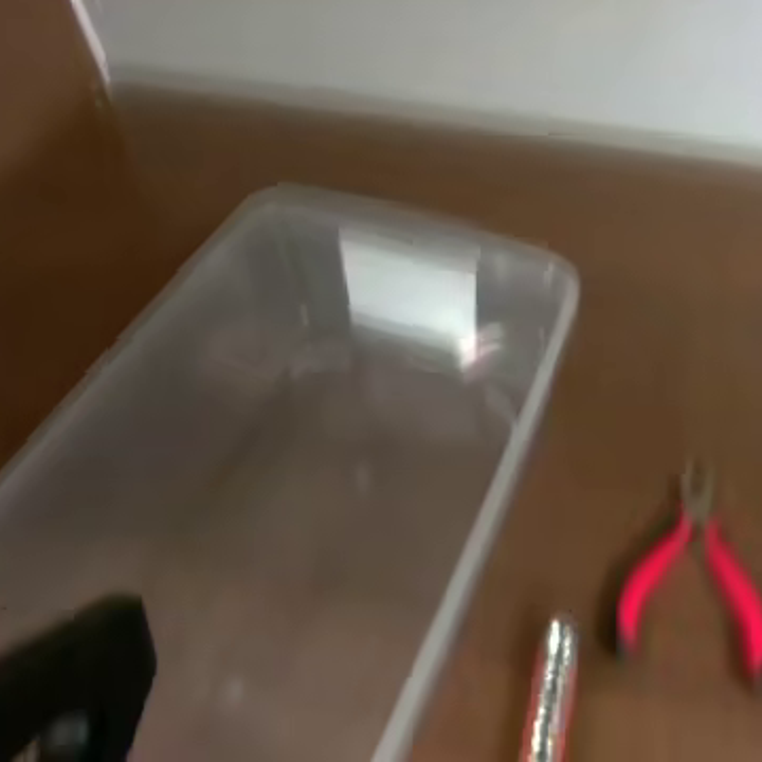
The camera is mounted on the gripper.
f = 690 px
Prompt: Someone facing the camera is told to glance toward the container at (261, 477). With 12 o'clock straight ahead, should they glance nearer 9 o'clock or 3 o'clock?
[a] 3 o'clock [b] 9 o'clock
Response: a

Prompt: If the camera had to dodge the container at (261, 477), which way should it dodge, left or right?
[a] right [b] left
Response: a

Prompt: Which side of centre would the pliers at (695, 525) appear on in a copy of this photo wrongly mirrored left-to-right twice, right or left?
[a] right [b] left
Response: a

